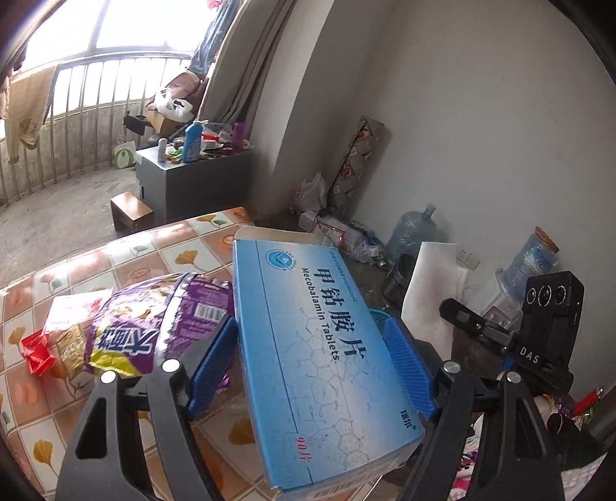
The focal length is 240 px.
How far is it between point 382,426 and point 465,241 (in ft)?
5.278

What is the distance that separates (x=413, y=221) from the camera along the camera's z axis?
1.292 meters

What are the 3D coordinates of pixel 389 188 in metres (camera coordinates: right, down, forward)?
(0.561, -0.490, 1.517)

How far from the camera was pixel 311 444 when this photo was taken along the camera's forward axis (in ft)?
0.221

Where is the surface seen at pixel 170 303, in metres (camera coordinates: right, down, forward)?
(-0.158, 0.050, 0.237)

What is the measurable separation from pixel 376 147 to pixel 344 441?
1.684 metres

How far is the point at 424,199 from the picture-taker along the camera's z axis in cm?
139.5

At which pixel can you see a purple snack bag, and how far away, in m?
(154, 319), 0.210 m

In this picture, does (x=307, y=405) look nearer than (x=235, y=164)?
Yes

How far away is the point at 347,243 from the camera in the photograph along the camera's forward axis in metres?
1.405

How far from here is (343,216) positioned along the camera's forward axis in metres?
1.713

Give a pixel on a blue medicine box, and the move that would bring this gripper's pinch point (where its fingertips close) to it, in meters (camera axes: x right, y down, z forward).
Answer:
[319,346], offset (0.006, 0.006, -0.026)

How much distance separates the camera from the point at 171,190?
87.4 centimetres

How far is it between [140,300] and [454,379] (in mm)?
296

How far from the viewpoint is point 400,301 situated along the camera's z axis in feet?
3.780

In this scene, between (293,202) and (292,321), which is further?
(293,202)

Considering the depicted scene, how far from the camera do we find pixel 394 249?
1420mm

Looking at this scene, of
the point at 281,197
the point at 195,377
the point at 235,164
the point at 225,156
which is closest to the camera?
the point at 195,377

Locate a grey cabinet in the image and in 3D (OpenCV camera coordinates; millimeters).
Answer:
(189,172), at (-526, -383, 908)

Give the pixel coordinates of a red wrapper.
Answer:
(37, 353)

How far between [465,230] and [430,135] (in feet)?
2.145

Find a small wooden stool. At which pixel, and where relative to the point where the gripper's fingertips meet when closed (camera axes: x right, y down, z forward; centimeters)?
(131,211), offset (-82.9, -25.9, 73.4)
